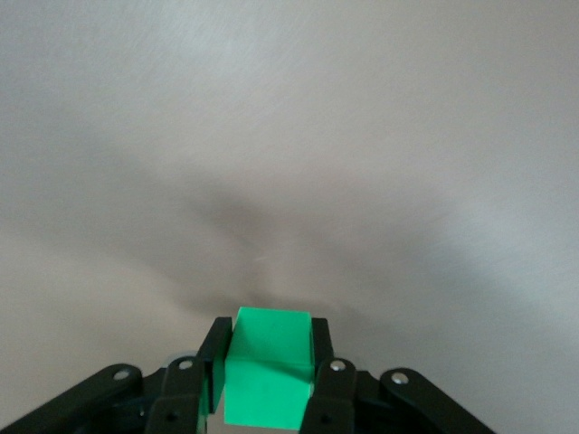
Camera distance of the surface at [206, 187] in centimeters? Just the number.
18.6
If you measured straight from the surface at [24, 362] to the surface at [393, 364] with a ruler, what would you get in centimeters? Just the number.
22.5
From where this photo was taken, how far away is the surface at [436, 243] in centimeters? Just the number.
19.0
What's the distance from my viewpoint to the surface at [123, 52] in centimeters? Just the number.
17.1
